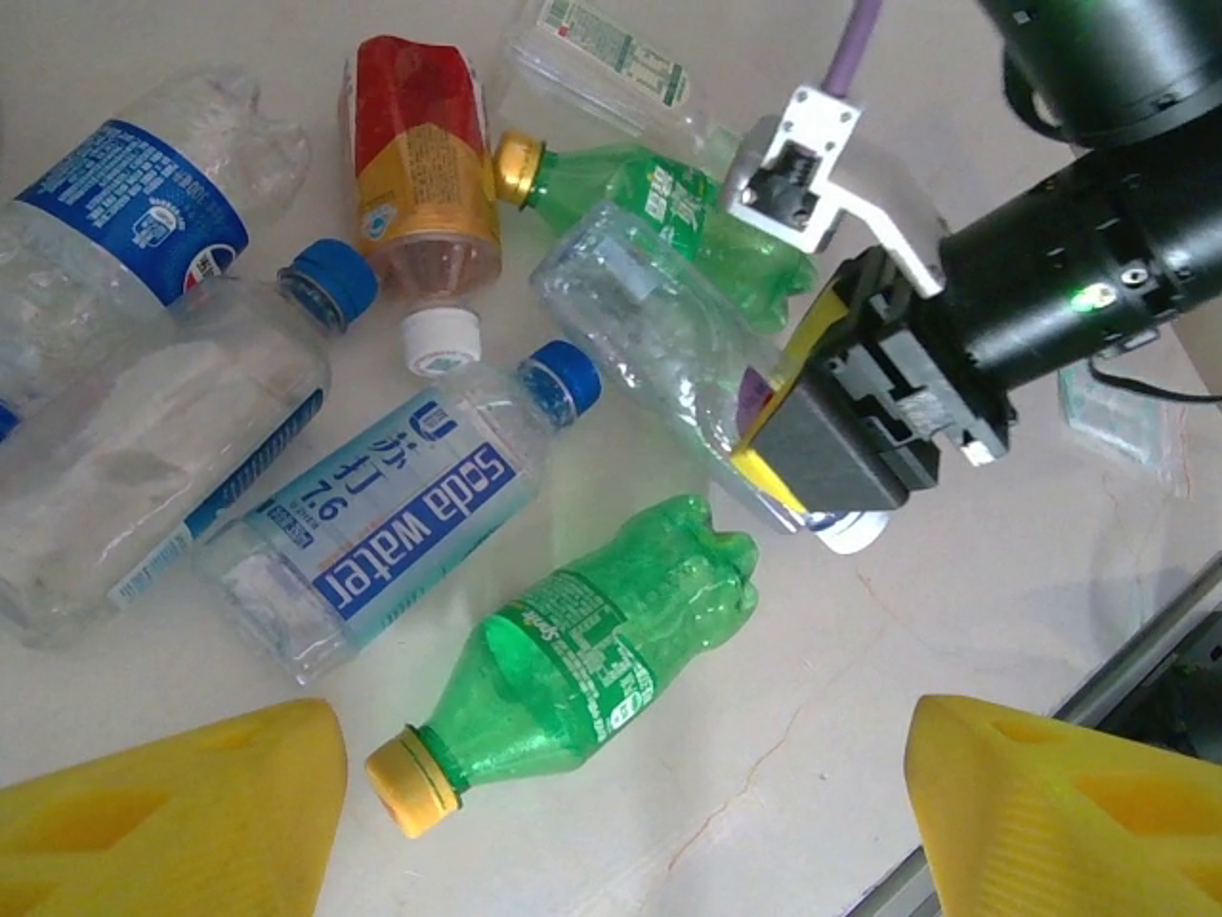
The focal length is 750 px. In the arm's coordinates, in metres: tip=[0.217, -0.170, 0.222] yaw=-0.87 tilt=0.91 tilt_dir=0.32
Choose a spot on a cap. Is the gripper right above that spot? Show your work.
Cap: at (409, 782)
Going straight down, the gripper lands at: (390, 748)
Gap right in the picture ≈ 0.006 m
Gap up in the picture ≈ -0.009 m
Picture right, in the arm's axes = (cos(yaw), sin(yaw)) = (cos(-0.87), sin(-0.87)) = (0.645, -0.764)
Picture up, in the arm's axes = (-sin(yaw), cos(yaw)) = (0.764, 0.645)
Move = gap right × picture right + gap up × picture up = 0.006 × (0.645, -0.764) + (-0.009) × (0.764, 0.645) = (-0.003, -0.010) m
Target = tip + move = (0.217, -0.170) + (-0.003, -0.010) = (0.214, -0.180) m
Distance to move = √((-0.003)² + (-0.010)²) = 0.010 m
Lined up (within 0.02 m)? 0.010 < 0.02, so yes
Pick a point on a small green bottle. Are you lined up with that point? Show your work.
Small green bottle: at (575, 658)
Going straight down, the gripper lands at: (390, 748)
Gap right in the picture ≈ 0.054 m
Gap up in the picture ≈ 0.029 m
Picture right, in the arm's axes = (cos(yaw), sin(yaw)) = (cos(-0.87), sin(-0.87)) = (0.645, -0.764)
Picture up, in the arm's axes = (-sin(yaw), cos(yaw)) = (0.764, 0.645)
Move = gap right × picture right + gap up × picture up = 0.054 × (0.645, -0.764) + 0.029 × (0.764, 0.645) = (0.057, -0.023) m
Target = tip + move = (0.217, -0.170) + (0.057, -0.023) = (0.274, -0.193) m
Distance to move = √(0.057² + (-0.023)²) = 0.061 m
Lined up (within 0.02 m)? 0.061 ≥ 0.02, so no
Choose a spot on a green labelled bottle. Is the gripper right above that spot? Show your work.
Green labelled bottle: at (745, 262)
Going straight down, the gripper lands at: (390, 748)
Gap right in the picture ≈ 0.139 m
Gap up in the picture ≈ 0.214 m
Picture right, in the arm's axes = (cos(yaw), sin(yaw)) = (cos(-0.87), sin(-0.87)) = (0.645, -0.764)
Picture up, in the arm's axes = (-sin(yaw), cos(yaw)) = (0.764, 0.645)
Move = gap right × picture right + gap up × picture up = 0.139 × (0.645, -0.764) + 0.214 × (0.764, 0.645) = (0.253, 0.032) m
Target = tip + move = (0.217, -0.170) + (0.253, 0.032) = (0.470, -0.138) m
Distance to move = √(0.253² + 0.032²) = 0.255 m
Lined up (within 0.02 m)? 0.255 ≥ 0.02, so no
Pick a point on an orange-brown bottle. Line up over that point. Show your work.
Orange-brown bottle: at (417, 128)
Going straight down, the gripper lands at: (390, 748)
Gap right in the picture ≈ -0.018 m (measured parallel to the ground, though from here the point appears right of the landing spot)
Gap up in the picture ≈ 0.224 m
Picture right, in the arm's axes = (cos(yaw), sin(yaw)) = (cos(-0.87), sin(-0.87)) = (0.645, -0.764)
Picture up, in the arm's axes = (-sin(yaw), cos(yaw)) = (0.764, 0.645)
Move = gap right × picture right + gap up × picture up = -0.018 × (0.645, -0.764) + 0.224 × (0.764, 0.645) = (0.160, 0.158) m
Target = tip + move = (0.217, -0.170) + (0.160, 0.158) = (0.377, -0.012) m
Distance to move = √(0.160² + 0.158²) = 0.225 m
Lined up to begin with (within 0.02 m)? 0.225 ≥ 0.02, so no
